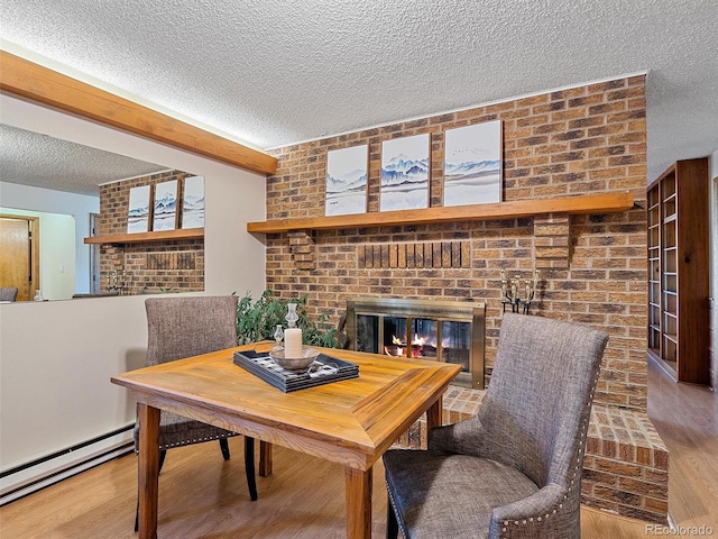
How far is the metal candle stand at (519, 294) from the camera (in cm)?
256.1
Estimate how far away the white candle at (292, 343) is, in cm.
149.2
